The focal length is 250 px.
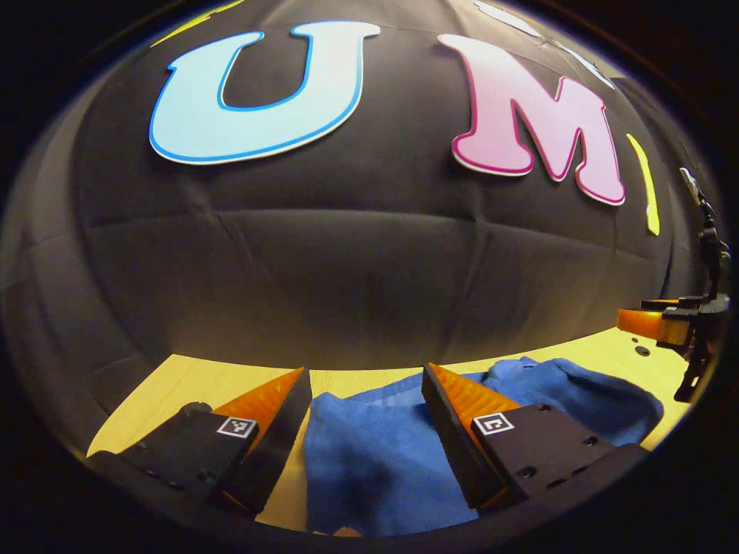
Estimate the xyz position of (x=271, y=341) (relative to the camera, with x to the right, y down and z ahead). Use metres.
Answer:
(-0.140, 0.104, 0.321)

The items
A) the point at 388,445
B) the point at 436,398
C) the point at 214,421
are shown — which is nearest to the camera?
the point at 214,421

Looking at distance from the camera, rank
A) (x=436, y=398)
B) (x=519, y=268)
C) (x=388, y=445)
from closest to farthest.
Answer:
(x=436, y=398) < (x=388, y=445) < (x=519, y=268)

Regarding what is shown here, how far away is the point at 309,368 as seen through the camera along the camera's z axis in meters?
0.349

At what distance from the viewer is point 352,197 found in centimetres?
25.6

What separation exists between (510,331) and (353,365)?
0.259 m

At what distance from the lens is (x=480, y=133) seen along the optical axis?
234mm

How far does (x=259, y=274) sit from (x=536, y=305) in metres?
0.413

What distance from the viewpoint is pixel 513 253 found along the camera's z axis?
0.295 meters

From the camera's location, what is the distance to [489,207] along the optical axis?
0.271 m

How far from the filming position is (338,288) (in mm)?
294

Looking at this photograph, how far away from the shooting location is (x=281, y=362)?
0.340 m

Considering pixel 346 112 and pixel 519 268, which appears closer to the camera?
pixel 346 112

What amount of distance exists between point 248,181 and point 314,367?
0.306 m

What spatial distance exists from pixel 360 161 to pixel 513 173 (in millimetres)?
196

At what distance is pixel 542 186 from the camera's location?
26.2cm

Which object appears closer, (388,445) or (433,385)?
(433,385)

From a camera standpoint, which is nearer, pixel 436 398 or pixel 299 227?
pixel 436 398

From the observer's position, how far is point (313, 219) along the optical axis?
0.260m

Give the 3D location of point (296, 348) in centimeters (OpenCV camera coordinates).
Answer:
(-10.4, 11.7, 32.8)

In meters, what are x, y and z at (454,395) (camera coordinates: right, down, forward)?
(0.042, 0.065, 0.103)

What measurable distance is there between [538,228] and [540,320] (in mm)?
181

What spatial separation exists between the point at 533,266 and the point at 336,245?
0.280 meters
